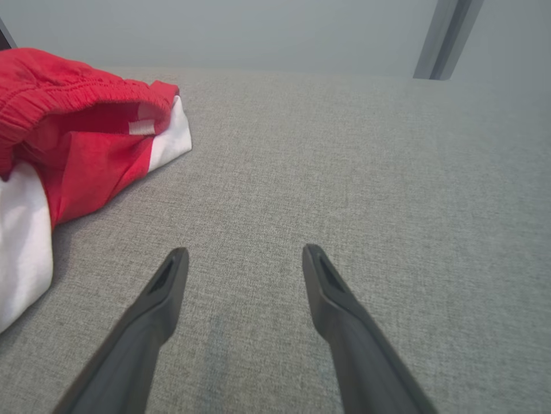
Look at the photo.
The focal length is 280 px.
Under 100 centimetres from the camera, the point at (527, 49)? yes
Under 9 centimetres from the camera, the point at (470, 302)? no
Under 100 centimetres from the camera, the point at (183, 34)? yes
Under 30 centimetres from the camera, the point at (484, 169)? yes
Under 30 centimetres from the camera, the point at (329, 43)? no
